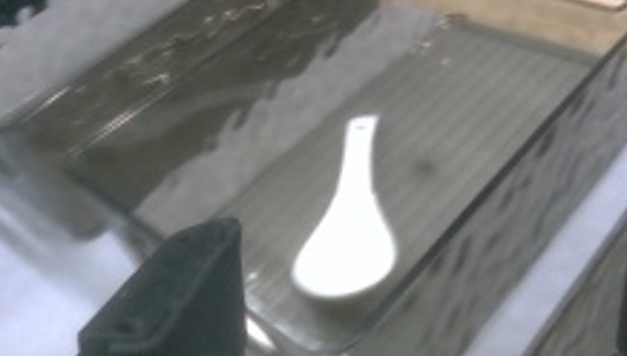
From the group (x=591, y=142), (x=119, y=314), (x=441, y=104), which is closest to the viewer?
(x=119, y=314)

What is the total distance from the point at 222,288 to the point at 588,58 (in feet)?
1.059

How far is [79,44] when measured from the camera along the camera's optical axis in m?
0.455

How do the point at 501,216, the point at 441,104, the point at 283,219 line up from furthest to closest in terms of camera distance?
the point at 441,104, the point at 283,219, the point at 501,216

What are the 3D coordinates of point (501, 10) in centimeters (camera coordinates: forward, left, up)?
(37.9, -11.6, 10.3)

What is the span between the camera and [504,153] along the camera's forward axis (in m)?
0.310

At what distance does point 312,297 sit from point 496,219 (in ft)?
0.321

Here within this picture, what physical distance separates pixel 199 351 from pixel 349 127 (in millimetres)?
257

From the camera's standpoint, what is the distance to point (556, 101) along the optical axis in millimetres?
329

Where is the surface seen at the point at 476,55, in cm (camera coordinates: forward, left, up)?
(37.2, -9.8, 7.3)

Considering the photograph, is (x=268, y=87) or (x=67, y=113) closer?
(x=67, y=113)

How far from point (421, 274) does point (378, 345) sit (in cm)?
2.5

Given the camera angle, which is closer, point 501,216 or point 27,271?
point 501,216

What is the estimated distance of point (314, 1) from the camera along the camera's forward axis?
324 mm

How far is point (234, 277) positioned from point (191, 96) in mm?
208

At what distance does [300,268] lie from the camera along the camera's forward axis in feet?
0.852

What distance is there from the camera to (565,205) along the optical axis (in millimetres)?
259

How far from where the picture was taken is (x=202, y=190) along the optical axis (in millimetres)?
314

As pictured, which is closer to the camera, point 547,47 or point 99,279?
point 99,279

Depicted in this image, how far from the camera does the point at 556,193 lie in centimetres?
24.5

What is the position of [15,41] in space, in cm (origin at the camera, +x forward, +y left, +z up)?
(42.3, 18.7, 8.6)

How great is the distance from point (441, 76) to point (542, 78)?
0.057 metres

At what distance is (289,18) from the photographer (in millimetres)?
316
